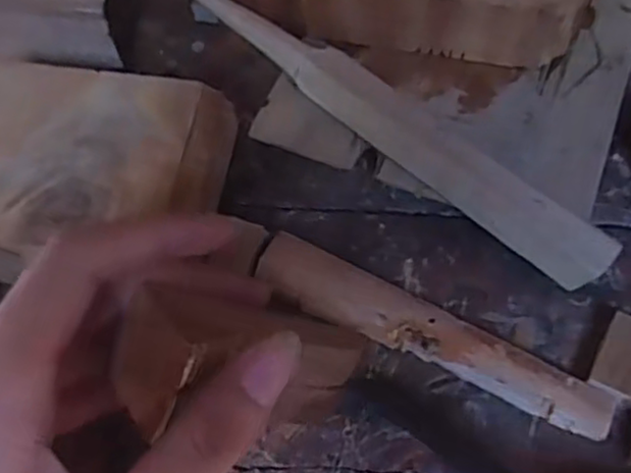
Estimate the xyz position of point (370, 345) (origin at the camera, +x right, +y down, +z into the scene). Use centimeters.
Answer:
(2.2, 4.3, 27.6)

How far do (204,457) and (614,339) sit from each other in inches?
6.67

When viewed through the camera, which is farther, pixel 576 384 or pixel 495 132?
pixel 495 132

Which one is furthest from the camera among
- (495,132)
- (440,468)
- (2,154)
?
(495,132)

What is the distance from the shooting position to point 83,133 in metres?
0.283

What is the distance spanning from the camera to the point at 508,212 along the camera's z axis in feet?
0.915

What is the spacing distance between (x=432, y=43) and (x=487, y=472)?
0.188 m

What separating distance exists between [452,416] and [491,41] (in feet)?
0.537

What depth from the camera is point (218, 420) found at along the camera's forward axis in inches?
7.01

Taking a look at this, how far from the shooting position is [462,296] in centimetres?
28.7

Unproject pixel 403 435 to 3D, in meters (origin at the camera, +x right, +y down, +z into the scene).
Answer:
(0.032, 0.074, 0.259)

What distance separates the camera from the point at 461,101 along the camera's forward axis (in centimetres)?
31.3

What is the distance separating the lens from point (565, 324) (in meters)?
0.280

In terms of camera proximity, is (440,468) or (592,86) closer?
(440,468)

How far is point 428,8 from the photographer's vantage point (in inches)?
12.10

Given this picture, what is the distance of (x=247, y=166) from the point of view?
0.318 meters

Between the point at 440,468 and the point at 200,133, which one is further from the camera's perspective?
the point at 200,133

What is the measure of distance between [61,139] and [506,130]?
0.601 ft

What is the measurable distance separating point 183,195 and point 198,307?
0.059 meters

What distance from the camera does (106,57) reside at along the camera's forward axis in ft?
1.102

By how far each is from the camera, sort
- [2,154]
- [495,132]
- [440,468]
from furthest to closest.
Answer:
[495,132]
[2,154]
[440,468]

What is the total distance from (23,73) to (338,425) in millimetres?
192

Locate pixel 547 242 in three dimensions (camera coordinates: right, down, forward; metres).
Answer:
(0.090, 0.002, 0.272)
